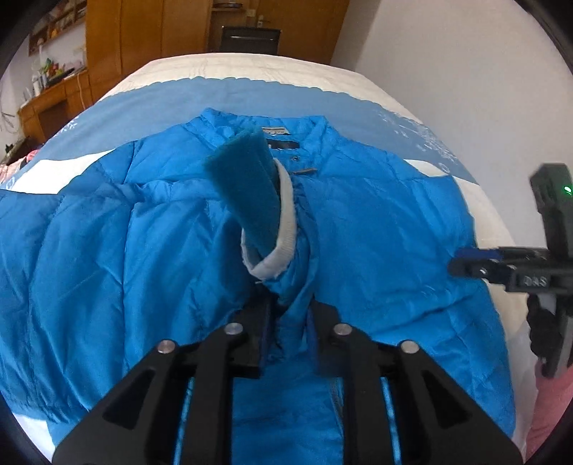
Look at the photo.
1. Estimate depth: pixel (177, 227). In centimetres, please. Number only.
13.7
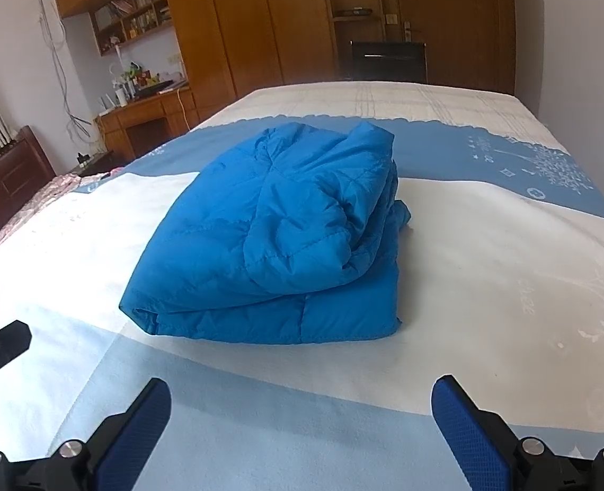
2. Estimate depth: pixel (219, 336). In centimetres, please. Number only.
25.5
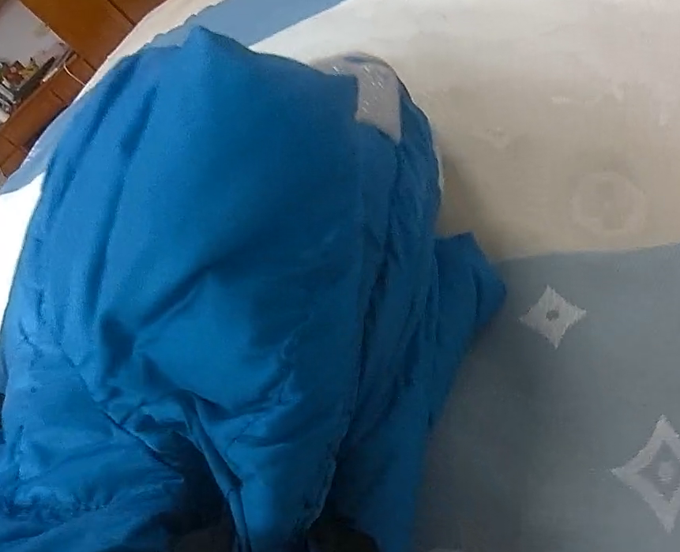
3. Estimate depth: pixel (557, 258). In centimetres, please. Number only.
17.7
